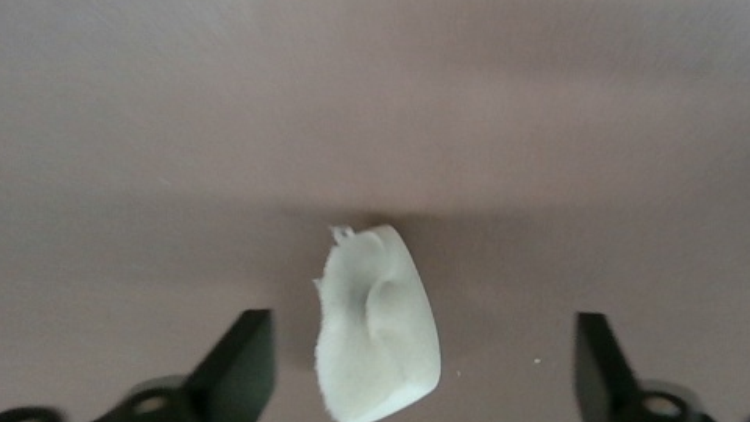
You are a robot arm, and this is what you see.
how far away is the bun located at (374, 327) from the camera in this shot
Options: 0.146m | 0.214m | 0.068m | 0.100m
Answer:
0.214m
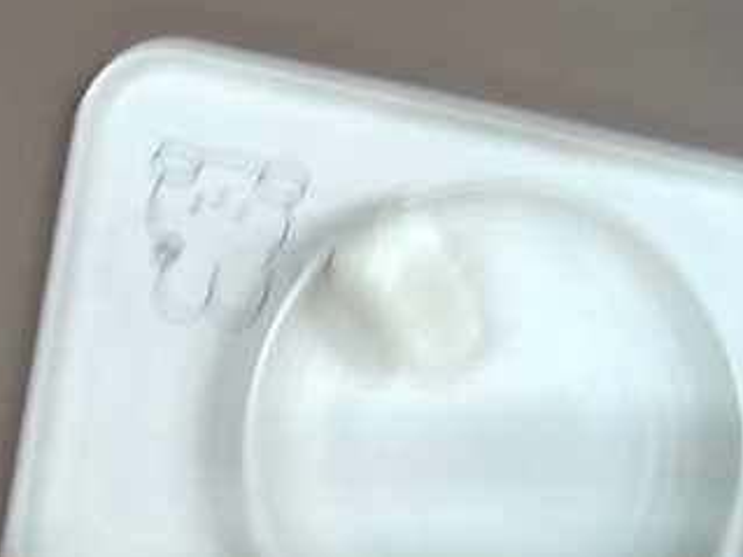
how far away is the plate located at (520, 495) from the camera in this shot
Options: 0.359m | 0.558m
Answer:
0.359m
